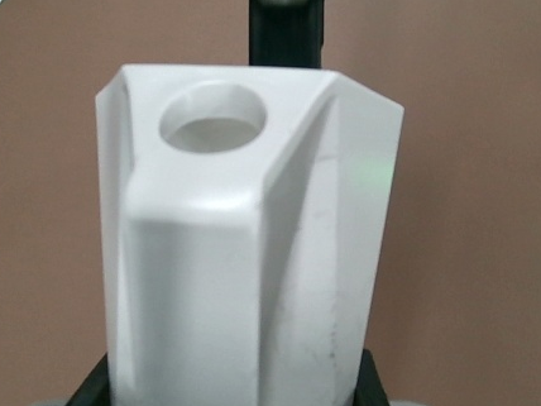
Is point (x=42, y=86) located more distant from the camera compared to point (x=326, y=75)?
Yes

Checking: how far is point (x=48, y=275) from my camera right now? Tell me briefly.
54.3 cm from the camera.

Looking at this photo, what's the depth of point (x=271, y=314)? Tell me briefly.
Depth: 10.4 cm.

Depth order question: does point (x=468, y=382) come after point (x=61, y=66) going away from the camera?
No

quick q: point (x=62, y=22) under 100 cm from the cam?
Yes

